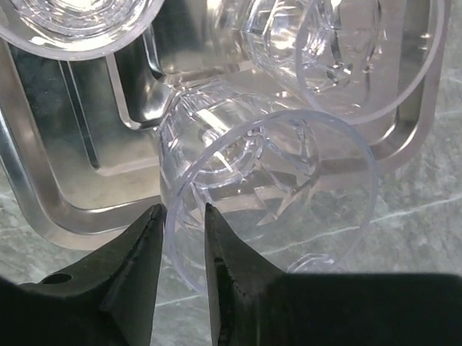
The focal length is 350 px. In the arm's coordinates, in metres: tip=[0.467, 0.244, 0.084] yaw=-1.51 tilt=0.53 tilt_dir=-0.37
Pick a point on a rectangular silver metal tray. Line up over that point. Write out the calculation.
Rectangular silver metal tray: pixel (69, 124)
Where the gripper would land: (161, 160)
Offset right in the picture: about -0.049 m
Offset up in the picture: about 0.025 m
Picture right, in the arm's axes = (cos(yaw), sin(yaw)) = (cos(-1.51), sin(-1.51)) = (0.061, -0.998)
Picture up, in the arm's axes = (-sin(yaw), cos(yaw)) = (0.998, 0.061)
Move = offset right * picture right + offset up * picture up = -0.049 * (0.061, -0.998) + 0.025 * (0.998, 0.061) = (0.022, 0.050) m
Goal = tip + move = (0.467, 0.244) + (0.022, 0.050) = (0.489, 0.294) m
Length of the move = sqrt(0.022^2 + 0.050^2) = 0.055 m
Lined up to begin with (within 0.02 m)? 0.055 >= 0.02, so no
